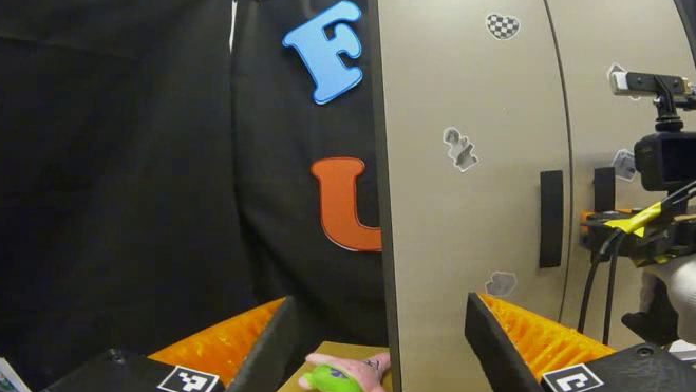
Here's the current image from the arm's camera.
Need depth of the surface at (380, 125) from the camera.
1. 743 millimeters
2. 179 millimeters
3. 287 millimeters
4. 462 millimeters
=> 4. 462 millimeters
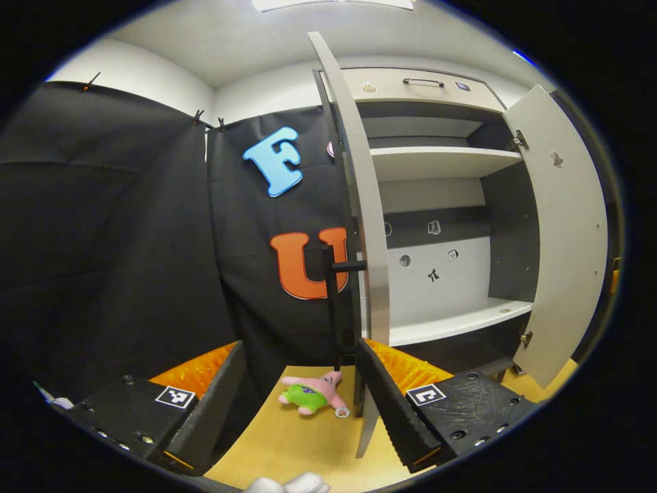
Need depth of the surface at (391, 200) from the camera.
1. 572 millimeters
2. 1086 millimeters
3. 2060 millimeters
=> 1. 572 millimeters
